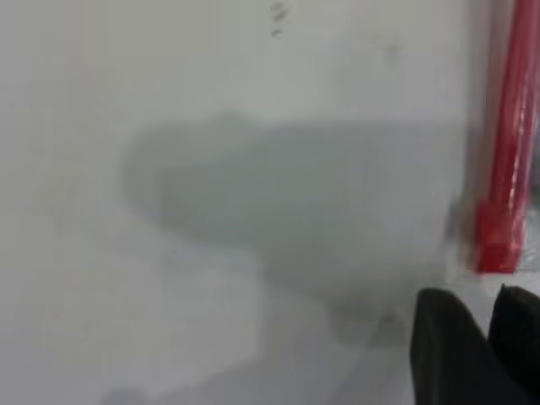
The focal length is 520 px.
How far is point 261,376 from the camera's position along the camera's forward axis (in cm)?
13.4

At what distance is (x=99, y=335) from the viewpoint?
131mm

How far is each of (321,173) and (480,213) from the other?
43 mm

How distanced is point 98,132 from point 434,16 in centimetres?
8.8

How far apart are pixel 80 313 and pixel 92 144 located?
0.138 ft

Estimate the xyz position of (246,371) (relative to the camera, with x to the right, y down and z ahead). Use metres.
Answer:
(-0.007, 0.042, 0.134)

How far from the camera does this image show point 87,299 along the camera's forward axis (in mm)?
130

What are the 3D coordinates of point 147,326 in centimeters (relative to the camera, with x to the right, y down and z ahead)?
(-3.2, 3.0, 13.1)

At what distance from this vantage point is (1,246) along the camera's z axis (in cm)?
12.8

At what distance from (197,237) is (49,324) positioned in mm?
42

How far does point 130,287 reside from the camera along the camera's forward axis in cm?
13.0

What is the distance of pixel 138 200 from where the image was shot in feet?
0.421

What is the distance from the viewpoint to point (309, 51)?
0.128 metres

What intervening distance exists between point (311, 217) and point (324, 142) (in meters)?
0.019

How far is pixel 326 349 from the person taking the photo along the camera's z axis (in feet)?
0.444

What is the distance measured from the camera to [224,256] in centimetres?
13.1

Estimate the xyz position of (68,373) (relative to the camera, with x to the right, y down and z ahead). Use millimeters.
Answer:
(-52, 41, 131)

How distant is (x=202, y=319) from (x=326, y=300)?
0.106 feet
